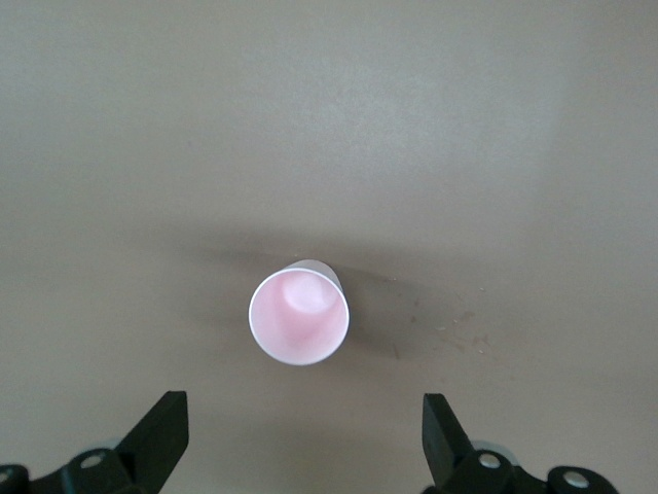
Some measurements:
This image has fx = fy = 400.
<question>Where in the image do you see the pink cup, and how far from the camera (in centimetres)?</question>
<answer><298, 317>, 37.8 cm</answer>
